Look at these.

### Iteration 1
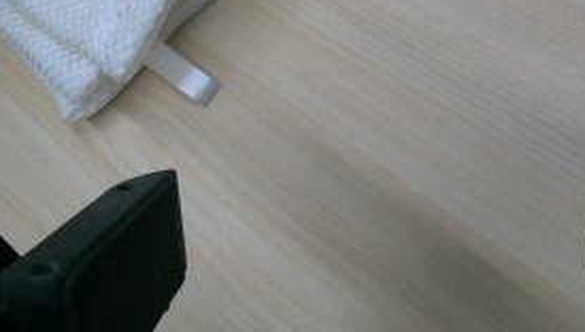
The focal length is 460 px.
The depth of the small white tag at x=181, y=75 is 18.2 centimetres.
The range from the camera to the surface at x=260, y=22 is 17.7 centimetres.

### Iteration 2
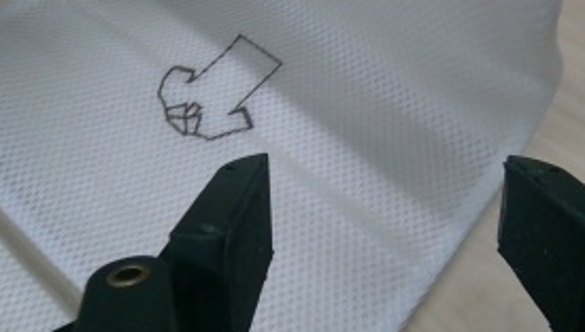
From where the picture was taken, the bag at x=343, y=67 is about 25.5 centimetres away.
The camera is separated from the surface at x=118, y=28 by 29.2 centimetres.
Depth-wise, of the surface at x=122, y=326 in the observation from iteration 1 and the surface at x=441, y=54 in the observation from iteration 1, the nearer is the surface at x=122, y=326 in the observation from iteration 1.
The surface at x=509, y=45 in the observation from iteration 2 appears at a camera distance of 23.3 centimetres.
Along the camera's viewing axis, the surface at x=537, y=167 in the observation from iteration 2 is 8.9 centimetres out.
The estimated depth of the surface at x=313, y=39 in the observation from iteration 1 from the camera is 17.0 centimetres.
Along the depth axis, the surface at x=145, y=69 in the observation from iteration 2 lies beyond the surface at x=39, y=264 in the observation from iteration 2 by 3.8 centimetres.
